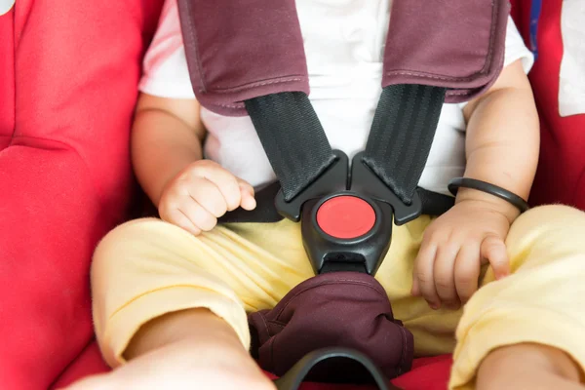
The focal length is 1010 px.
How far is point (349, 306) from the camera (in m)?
0.499
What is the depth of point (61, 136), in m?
0.564
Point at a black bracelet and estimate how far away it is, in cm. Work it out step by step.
Pixel: (488, 190)
Edges: (450, 180), (529, 207)
Size in pixels = √((529 − 450)² + (207 − 180)²) = 83 px
Actual size ≈ 4.6 cm
Depth = focal length × actual size / size in pixels = 1010 × 4.6 / 83 = 56.0 cm
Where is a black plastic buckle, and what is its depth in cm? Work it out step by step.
Pixel: (361, 244)
Edges: (285, 216), (419, 214)
Size in pixels = √((419 − 285)² + (216 − 214)²) = 134 px
Actual size ≈ 7.4 cm
Depth = focal length × actual size / size in pixels = 1010 × 7.4 / 134 = 55.8 cm
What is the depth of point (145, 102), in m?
0.623
